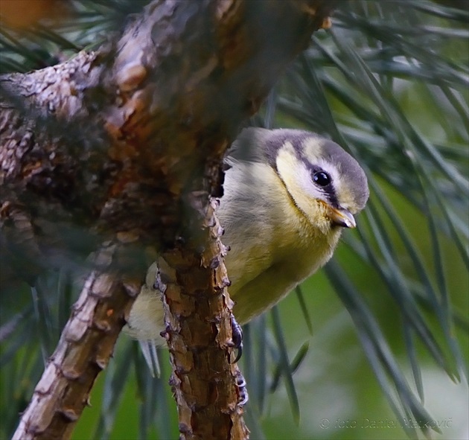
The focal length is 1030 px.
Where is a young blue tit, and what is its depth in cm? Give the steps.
Location: (273, 220)
Endpoints: (157, 342), (340, 148)
Span in the image = sqrt((340 - 157)^2 + (342 - 148)^2) = 267 px
Real span: about 6.4 cm
Depth = focal length * real span / span in the image = 1030 * 6.4 / 267 = 24.7 cm
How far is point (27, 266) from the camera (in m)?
0.148
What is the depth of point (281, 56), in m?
0.135
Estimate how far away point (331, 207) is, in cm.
25.9
